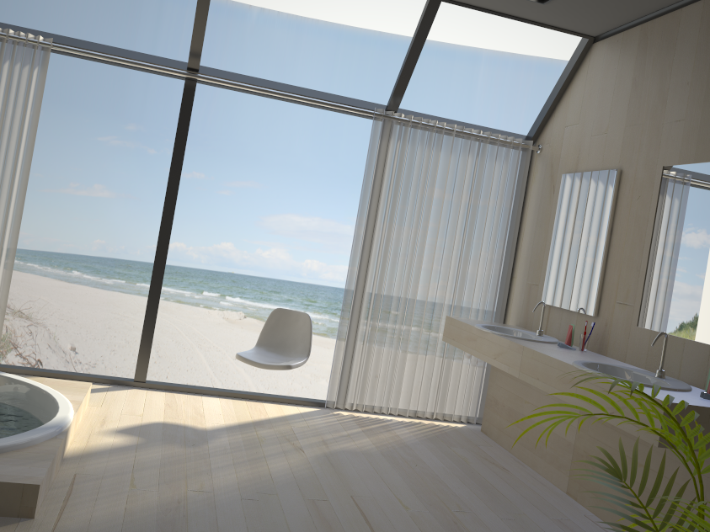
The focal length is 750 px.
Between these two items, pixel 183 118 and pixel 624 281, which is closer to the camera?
pixel 624 281

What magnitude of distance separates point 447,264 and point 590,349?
1259mm

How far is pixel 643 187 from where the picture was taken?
406cm

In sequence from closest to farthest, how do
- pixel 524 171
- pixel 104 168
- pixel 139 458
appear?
pixel 139 458 → pixel 524 171 → pixel 104 168

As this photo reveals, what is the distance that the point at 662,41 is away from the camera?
13.4 ft

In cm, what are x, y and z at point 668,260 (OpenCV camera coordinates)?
(160, -3, 378)

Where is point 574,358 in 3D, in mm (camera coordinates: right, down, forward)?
(1130, 473, 3840)

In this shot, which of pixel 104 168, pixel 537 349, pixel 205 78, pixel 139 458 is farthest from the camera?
pixel 104 168

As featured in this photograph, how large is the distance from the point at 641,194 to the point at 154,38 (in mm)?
12445

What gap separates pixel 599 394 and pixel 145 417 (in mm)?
3161

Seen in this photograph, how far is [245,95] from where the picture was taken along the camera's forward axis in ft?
49.3

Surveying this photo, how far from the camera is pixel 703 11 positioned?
3.77 meters

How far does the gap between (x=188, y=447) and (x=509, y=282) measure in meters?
2.57

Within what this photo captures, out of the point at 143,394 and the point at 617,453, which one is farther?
the point at 143,394

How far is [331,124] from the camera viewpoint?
15261mm

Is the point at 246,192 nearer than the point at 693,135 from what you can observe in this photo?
No

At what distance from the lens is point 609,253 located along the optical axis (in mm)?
4297

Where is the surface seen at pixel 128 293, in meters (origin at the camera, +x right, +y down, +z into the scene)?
(-4.45, 0.53, 14.75)

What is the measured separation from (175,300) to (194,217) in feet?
5.55

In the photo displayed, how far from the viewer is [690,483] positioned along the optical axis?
3.22 metres

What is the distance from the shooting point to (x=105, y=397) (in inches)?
180

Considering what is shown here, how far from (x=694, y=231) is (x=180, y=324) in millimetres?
12631

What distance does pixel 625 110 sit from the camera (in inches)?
171
